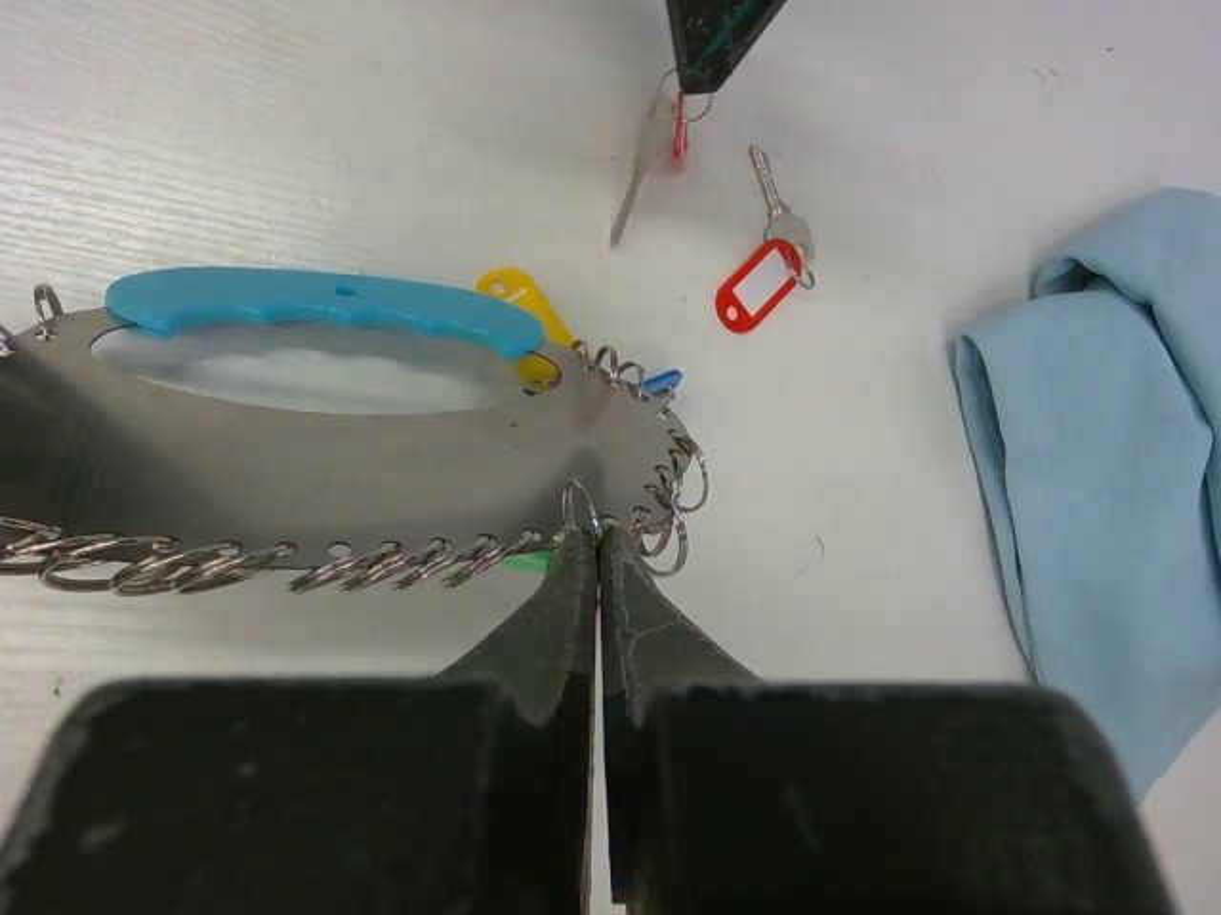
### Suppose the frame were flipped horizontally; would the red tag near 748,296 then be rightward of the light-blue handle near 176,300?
no

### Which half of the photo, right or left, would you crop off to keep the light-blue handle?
right

